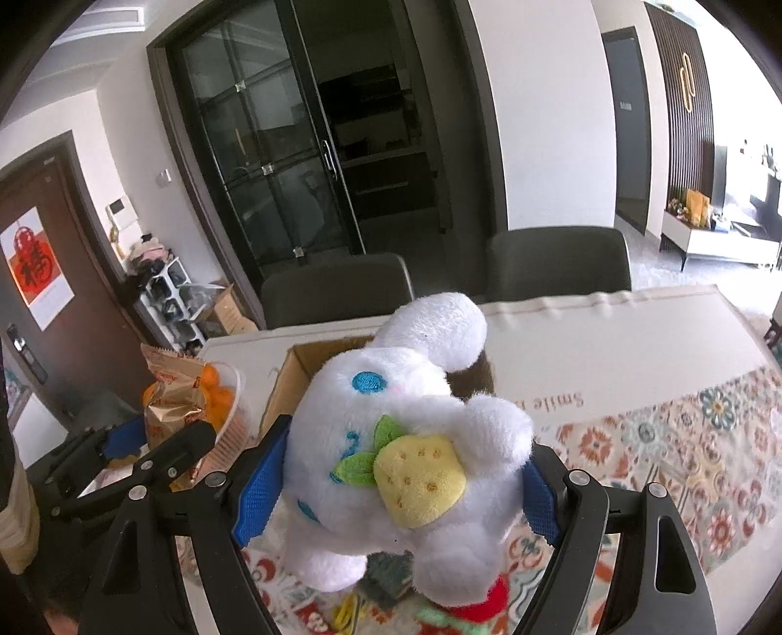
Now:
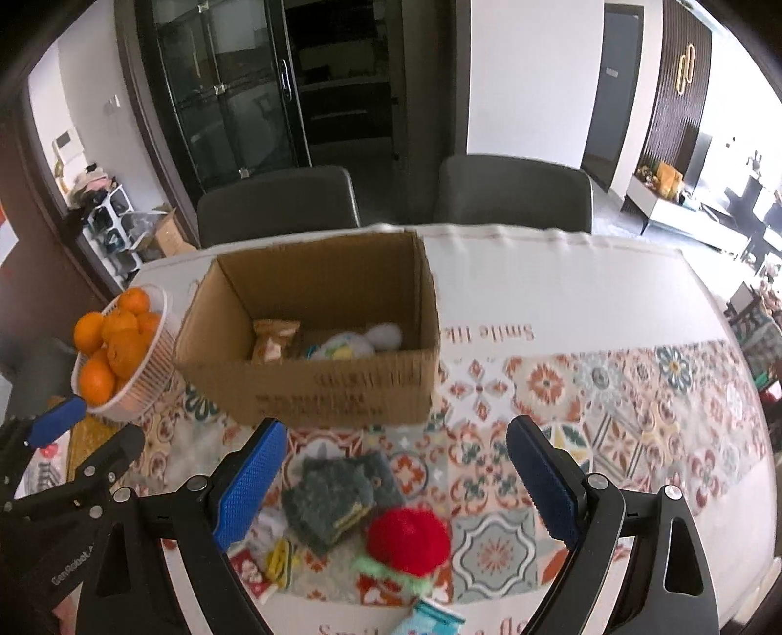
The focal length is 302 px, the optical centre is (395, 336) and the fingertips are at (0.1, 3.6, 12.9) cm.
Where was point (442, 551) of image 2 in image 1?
[498, 601]
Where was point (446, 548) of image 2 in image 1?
[504, 599]
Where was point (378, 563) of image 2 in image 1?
[441, 613]
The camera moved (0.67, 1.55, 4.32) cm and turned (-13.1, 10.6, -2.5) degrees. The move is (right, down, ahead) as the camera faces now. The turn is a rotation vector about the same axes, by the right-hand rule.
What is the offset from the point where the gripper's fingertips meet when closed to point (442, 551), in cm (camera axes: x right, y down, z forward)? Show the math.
Same point in image 1: (498, 601)
Lens distortion: too large to triangulate
Depth by eye ~ 21.4 cm
Right of the camera ~ 4.1 cm
Down from the camera ~ 19.0 cm
From the fingertips = (right, down, depth) - fingertips = (4.1, 19.0, 21.4) - (0.1, 3.6, 12.9) = (4.0, 15.4, 8.5) cm
Between the fingers? no
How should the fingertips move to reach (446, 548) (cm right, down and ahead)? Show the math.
Same point in image 1: (504, 599)
Lens distortion: too large to triangulate
Depth by eye ~ 22.0 cm
Right of the camera ~ 4.6 cm
Down from the camera ~ 19.2 cm
From the fingertips = (right, down, depth) - fingertips = (4.6, 19.2, 22.0) - (0.1, 3.6, 12.9) = (4.5, 15.6, 9.1) cm
Between the fingers? no
